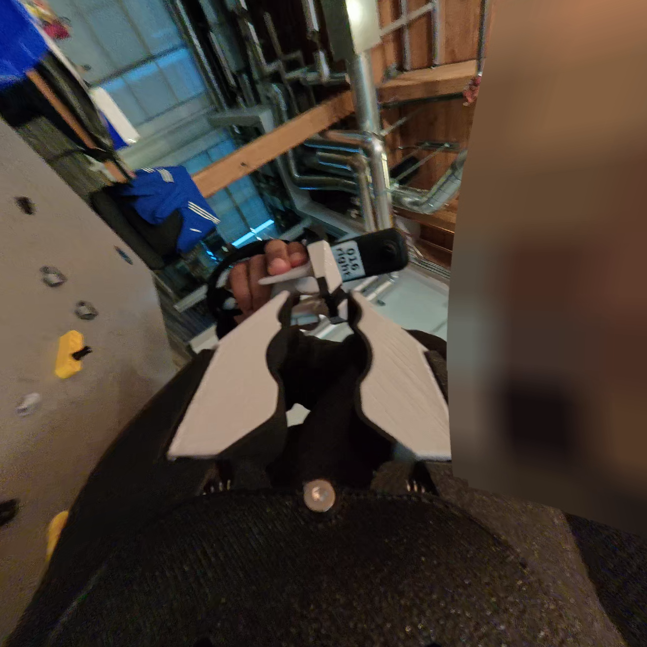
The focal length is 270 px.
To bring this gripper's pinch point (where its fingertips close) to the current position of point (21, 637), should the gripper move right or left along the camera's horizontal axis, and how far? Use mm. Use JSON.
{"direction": "left", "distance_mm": 44}

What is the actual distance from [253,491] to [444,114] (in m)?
3.540

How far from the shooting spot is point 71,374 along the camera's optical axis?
0.158m

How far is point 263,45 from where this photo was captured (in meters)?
3.518

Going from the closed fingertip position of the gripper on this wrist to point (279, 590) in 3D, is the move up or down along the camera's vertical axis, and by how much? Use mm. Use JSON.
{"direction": "down", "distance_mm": 55}

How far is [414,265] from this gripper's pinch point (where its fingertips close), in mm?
3519

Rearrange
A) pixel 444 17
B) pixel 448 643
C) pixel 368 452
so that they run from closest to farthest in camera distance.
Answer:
pixel 448 643 → pixel 368 452 → pixel 444 17

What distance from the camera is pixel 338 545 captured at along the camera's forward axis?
1.79 inches

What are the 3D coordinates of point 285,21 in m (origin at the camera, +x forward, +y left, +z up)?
(3.137, 0.434, 3.495)

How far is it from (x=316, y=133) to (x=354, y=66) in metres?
0.758

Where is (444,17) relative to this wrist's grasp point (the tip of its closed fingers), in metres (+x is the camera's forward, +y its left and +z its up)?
(2.059, -0.987, 2.478)

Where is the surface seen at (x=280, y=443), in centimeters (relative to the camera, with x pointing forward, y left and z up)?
(7.7, 1.2, -3.4)

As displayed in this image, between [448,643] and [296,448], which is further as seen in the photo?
[296,448]

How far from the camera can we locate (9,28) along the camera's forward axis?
8.30 inches

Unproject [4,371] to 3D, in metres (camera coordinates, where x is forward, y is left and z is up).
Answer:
(0.127, 0.149, -0.022)

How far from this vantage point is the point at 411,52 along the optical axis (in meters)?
2.569

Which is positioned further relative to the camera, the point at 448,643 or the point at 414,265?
the point at 414,265

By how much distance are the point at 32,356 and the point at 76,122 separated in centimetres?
147.5

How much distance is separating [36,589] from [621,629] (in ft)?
0.915

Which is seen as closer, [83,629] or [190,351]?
[83,629]

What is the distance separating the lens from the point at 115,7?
13.588 feet

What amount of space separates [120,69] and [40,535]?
695.9cm

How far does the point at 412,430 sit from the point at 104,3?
708.6 centimetres

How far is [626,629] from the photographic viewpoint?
0.150m

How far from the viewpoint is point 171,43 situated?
464.9 centimetres

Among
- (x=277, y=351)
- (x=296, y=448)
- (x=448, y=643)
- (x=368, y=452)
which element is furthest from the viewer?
(x=296, y=448)

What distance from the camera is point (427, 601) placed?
0.040 m
